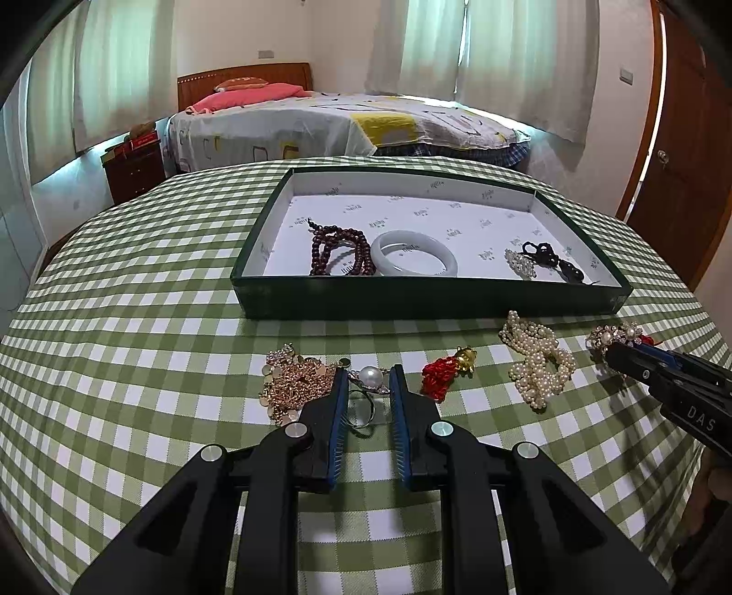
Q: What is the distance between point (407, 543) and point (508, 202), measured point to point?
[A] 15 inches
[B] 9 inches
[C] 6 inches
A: [A] 15 inches
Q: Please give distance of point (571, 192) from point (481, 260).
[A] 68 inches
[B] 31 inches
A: [A] 68 inches
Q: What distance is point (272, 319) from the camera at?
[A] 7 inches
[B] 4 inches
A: [A] 7 inches
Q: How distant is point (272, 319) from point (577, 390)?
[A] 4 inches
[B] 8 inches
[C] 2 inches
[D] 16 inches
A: [B] 8 inches
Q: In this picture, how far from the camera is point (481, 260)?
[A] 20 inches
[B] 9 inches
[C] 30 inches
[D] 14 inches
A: [B] 9 inches
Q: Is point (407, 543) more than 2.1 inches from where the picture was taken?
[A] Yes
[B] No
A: [A] Yes
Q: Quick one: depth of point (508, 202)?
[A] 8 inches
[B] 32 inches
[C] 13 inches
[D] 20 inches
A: [C] 13 inches
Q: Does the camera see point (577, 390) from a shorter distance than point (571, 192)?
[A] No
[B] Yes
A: [B] Yes
